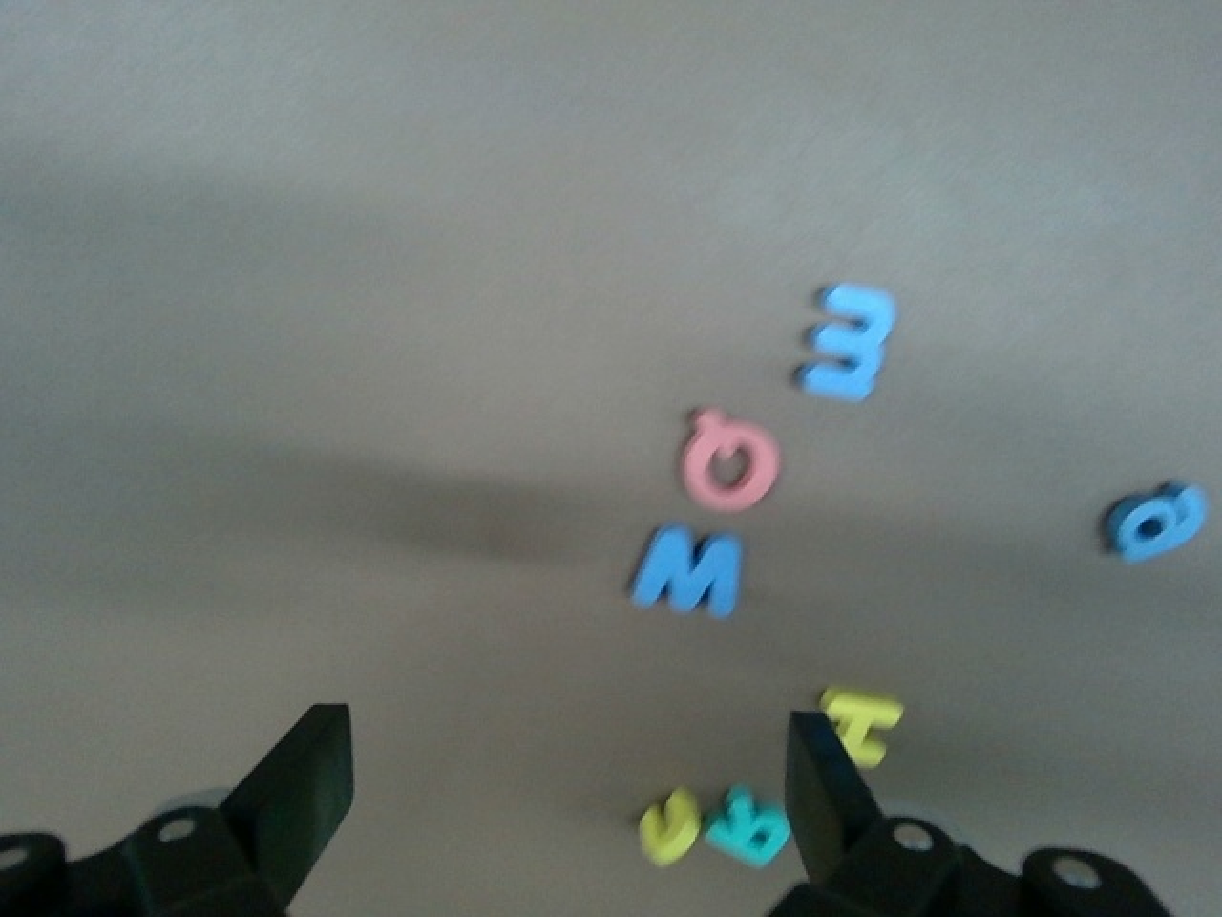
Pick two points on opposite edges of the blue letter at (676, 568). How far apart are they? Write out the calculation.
Real span ≈ 3.7 cm
Edges: (642, 563), (738, 578)
Span in pixels = √((738 - 642)² + (578 - 563)²) = 97 px
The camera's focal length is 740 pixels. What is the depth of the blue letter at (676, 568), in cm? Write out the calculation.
Depth = focal length · real span / span in pixels = 740 · 3.7 / 97 = 28.2 cm
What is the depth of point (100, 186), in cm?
22.6
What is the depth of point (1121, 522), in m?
0.28
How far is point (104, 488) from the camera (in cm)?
25.6
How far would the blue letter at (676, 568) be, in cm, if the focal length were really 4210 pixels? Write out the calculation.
Depth = focal length · real span / span in pixels = 4210 · 3.7 / 97 = 160.6 cm
